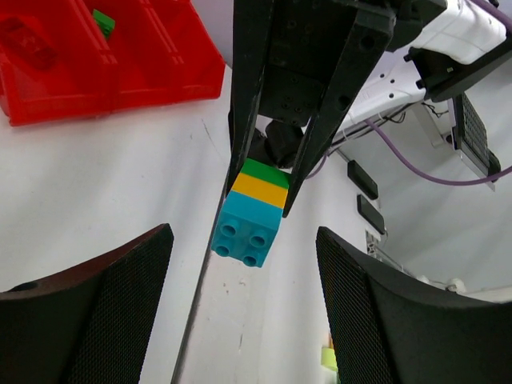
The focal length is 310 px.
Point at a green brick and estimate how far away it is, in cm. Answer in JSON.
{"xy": [253, 168], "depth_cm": 19.6}
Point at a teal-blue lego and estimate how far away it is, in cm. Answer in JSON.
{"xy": [248, 224], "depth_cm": 15.9}
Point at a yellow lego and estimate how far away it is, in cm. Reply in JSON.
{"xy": [264, 191], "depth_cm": 18.0}
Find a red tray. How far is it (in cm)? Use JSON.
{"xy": [62, 72], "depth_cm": 42.8}
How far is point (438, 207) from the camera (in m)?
1.30
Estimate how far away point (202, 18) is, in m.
0.70
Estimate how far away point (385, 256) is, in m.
0.92
